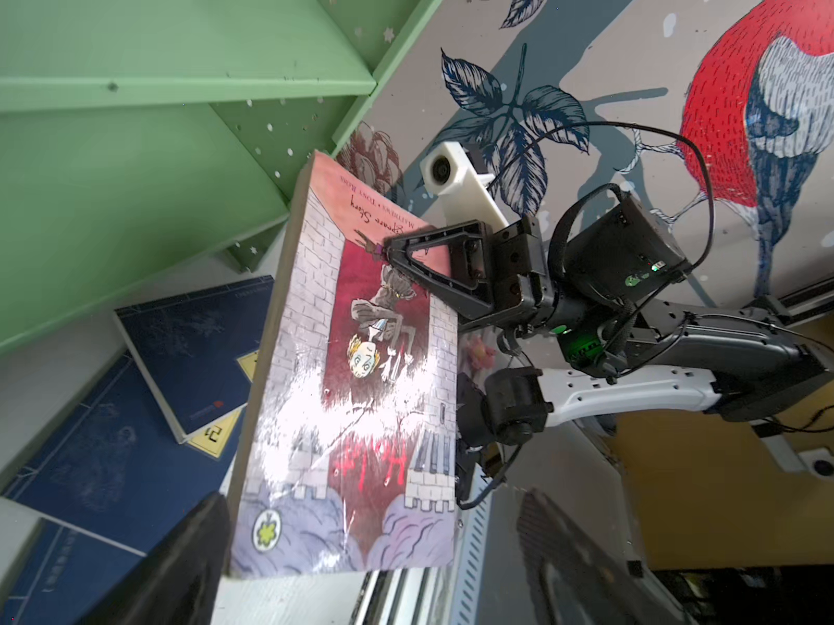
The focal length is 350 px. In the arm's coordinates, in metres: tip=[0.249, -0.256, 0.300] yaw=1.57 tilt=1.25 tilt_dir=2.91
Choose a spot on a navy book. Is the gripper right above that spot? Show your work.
Navy book: pixel (112, 478)
Going straight down, the gripper lands at: (276, 542)
Gap right in the picture ≈ -0.062 m
Gap up in the picture ≈ 0.058 m
Picture right, in the arm's axes = (cos(yaw), sin(yaw)) = (cos(1.57), sin(1.57)) = (0.001, 1.000)
Picture up, in the arm's axes = (-sin(yaw), cos(yaw)) = (-1.000, 0.001)
Move = gap right × picture right + gap up × picture up = -0.062 × (0.001, 1.000) + 0.058 × (-1.000, 0.001) = (-0.058, -0.062) m
Target = tip + move = (0.249, -0.256) + (-0.058, -0.062) = (0.191, -0.318) m
Length of the move = √((-0.058)² + (-0.062)²) = 0.085 m
Lined up (within 0.02 m)? 0.085 ≥ 0.02, so no
